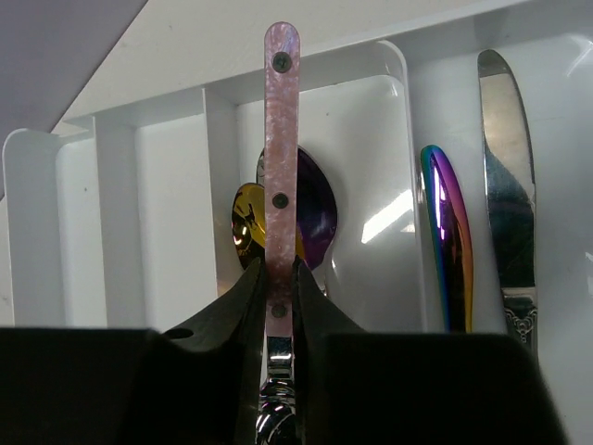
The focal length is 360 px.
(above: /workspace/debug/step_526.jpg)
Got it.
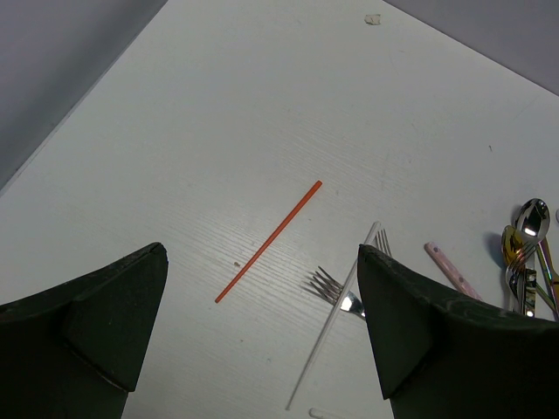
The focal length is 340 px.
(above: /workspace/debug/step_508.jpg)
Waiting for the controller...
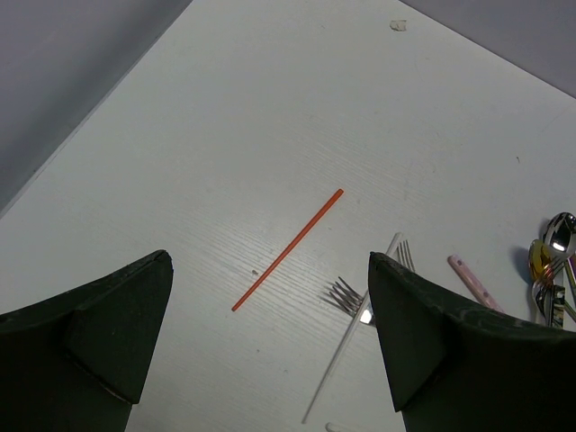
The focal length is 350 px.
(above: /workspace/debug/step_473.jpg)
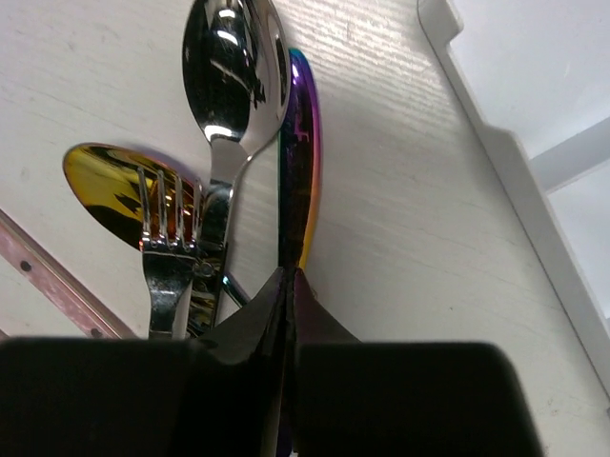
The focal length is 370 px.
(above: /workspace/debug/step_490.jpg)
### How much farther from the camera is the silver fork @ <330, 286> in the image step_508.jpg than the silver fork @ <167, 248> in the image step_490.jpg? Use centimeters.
23.1 centimeters.

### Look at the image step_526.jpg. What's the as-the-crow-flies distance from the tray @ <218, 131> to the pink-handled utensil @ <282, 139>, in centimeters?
Approx. 8.8 centimeters.

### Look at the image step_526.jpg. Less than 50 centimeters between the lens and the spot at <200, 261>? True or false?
True.

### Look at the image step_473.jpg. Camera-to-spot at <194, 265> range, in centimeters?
Approx. 37.2 centimeters.

